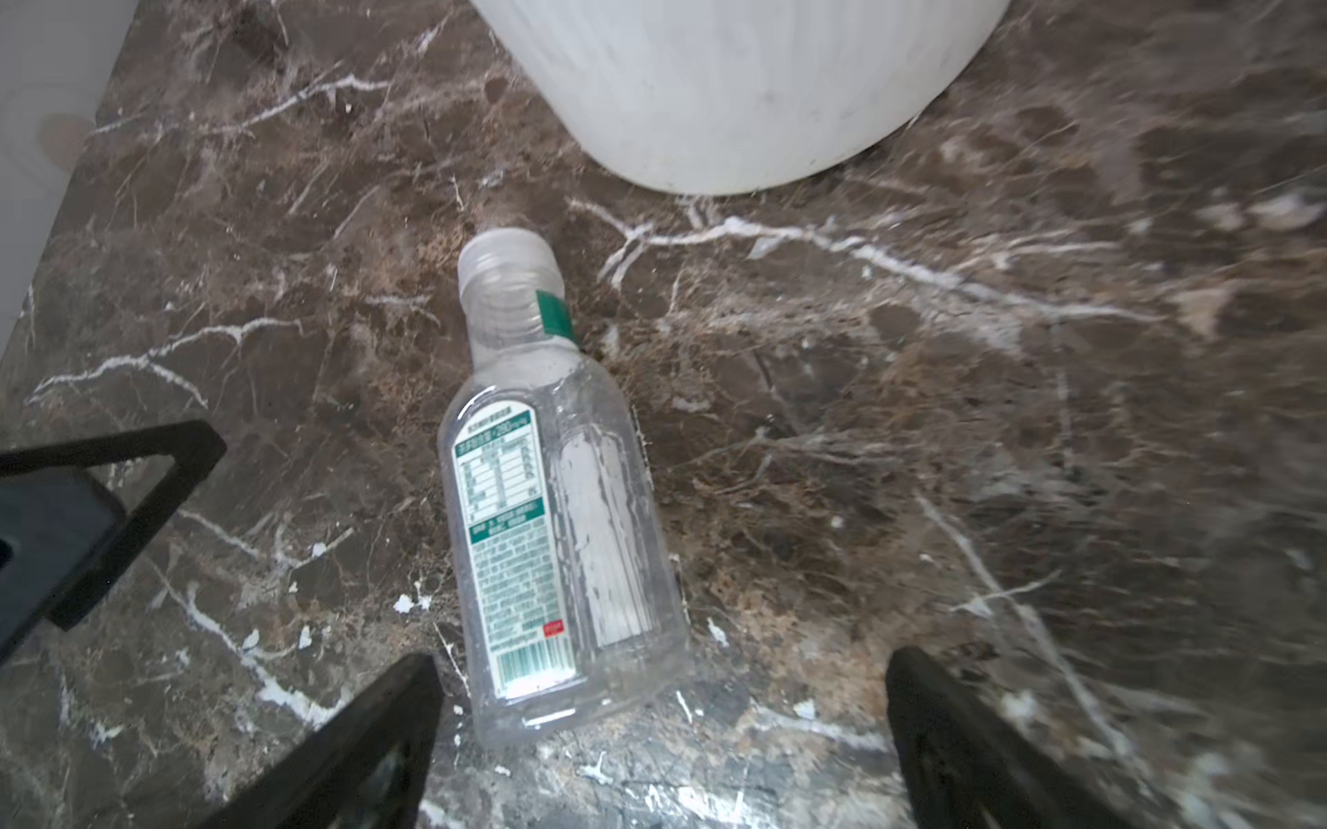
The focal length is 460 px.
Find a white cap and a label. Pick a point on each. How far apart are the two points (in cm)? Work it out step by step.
White cap: pixel (513, 249), depth: about 17.0 cm
Label: pixel (500, 461), depth: about 14.3 cm
Offset in the image plane: about 7.0 cm
Depth offset = 17.0 - 14.3 = 2.7 cm
Distance = sqrt(offset in the image plane^2 + depth offset^2) = sqrt(7.0^2 + 2.7^2) = 7.5 cm
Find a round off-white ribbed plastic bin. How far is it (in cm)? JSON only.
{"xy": [712, 96], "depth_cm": 14.8}
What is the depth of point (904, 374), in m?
0.164
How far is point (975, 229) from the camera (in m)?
0.166
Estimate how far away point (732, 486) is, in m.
0.176
